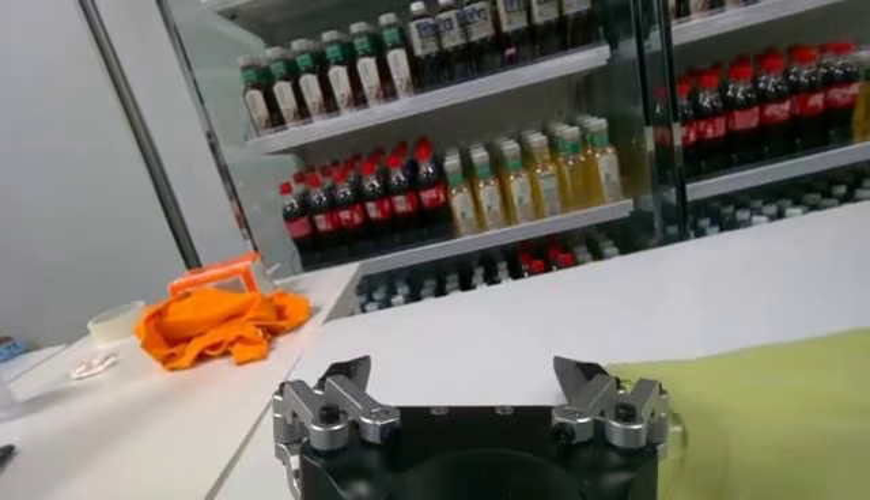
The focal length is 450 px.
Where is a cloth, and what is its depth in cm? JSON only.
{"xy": [212, 322], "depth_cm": 66.6}
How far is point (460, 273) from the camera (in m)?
1.331
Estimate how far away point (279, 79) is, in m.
1.070
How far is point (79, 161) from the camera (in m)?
1.693
